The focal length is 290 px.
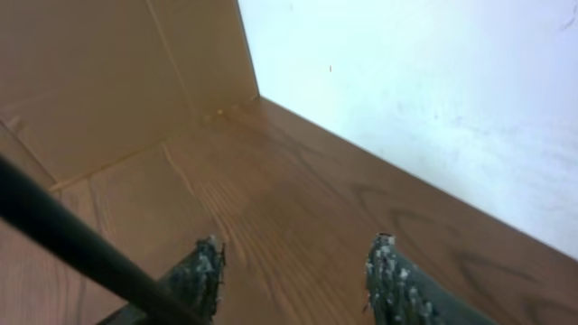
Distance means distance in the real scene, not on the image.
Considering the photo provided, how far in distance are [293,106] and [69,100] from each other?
54.9 centimetres

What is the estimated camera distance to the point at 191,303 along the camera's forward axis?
76 mm

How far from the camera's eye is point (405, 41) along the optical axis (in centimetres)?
45.3

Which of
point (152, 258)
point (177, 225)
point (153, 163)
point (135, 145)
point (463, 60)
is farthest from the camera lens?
point (135, 145)

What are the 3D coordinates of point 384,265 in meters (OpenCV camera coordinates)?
(0.028, 0.029, 0.082)

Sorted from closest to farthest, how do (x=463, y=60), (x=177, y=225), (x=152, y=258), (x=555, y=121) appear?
(x=555, y=121) < (x=463, y=60) < (x=152, y=258) < (x=177, y=225)

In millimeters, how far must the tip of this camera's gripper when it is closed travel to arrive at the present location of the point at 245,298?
383

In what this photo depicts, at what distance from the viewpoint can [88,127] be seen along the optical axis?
0.722 metres

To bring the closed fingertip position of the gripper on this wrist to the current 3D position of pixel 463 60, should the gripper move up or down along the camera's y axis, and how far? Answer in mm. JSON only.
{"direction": "up", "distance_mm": 172}

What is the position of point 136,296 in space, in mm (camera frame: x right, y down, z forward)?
(-28, 26, 55)

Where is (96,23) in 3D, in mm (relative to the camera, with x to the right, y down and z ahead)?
(-421, -304, 642)

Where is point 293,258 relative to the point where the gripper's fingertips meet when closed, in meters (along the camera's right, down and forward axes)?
(0.011, 0.122, 0.379)

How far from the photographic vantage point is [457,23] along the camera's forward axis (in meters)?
0.380

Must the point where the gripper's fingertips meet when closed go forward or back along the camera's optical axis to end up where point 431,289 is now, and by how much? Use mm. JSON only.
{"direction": "back", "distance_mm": 32}

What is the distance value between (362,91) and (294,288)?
38.4 cm

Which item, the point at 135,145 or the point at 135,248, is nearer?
the point at 135,248

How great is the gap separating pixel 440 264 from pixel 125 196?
0.645 m

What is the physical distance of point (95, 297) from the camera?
47.5 centimetres

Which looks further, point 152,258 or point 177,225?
point 177,225

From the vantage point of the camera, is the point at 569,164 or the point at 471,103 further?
the point at 471,103

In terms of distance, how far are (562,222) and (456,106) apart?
8.11 inches

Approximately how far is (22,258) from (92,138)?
11.82 inches

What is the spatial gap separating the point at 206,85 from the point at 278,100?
0.216 metres

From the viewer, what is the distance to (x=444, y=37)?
0.400m

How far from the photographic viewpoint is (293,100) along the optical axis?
0.818 m

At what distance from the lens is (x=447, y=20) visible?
387mm

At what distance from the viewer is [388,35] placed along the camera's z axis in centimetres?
47.1
